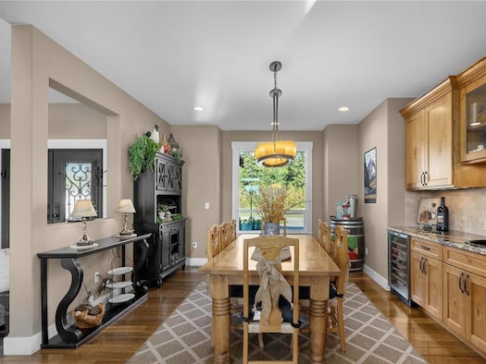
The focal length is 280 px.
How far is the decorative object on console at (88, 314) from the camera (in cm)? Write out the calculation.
Endpoints: (71, 315), (104, 315)
Physical span ≈ 30.9 cm
Apparent span = 104 - 71 = 33 px
Distance = focal length · physical span / apparent span = 280 · 30.9 / 33 = 262.2 cm
